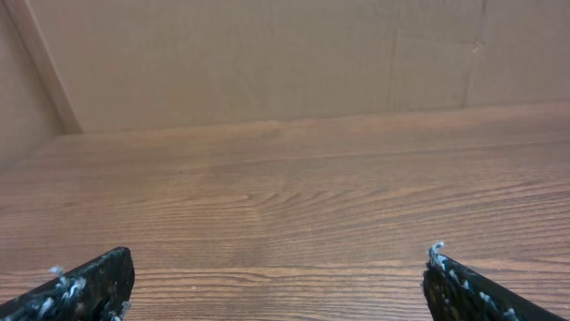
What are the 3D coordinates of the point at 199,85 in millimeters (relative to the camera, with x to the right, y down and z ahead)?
(-174, -151, 603)

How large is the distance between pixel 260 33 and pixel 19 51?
0.481 metres

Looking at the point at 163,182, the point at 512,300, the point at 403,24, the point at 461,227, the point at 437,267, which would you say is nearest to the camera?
the point at 512,300

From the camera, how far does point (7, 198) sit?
0.464m

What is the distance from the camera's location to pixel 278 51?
22.10 inches

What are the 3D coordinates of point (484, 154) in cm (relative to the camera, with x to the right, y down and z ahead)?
(29.7, -1.0, 44.2)

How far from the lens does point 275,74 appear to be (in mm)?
583

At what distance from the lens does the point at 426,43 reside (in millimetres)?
542

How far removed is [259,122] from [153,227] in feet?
1.051

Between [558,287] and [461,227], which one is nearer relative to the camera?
[558,287]

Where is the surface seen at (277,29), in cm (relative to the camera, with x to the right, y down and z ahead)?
(-1.5, -23.8, 54.3)

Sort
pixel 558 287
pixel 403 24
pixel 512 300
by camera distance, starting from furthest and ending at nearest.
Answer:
1. pixel 403 24
2. pixel 558 287
3. pixel 512 300

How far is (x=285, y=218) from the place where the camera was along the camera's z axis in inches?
14.28

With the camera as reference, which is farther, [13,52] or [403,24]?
[13,52]

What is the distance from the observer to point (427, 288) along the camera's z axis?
0.095m

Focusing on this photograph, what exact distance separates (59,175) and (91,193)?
0.387ft

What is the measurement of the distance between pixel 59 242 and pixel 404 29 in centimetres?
62.0

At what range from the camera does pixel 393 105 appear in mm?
602

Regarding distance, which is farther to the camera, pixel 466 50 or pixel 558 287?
pixel 466 50

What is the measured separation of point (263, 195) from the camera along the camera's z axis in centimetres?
40.8

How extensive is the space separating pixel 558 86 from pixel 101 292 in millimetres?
774

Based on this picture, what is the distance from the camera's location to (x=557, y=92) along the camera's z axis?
0.574 m

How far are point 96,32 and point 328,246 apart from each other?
578mm
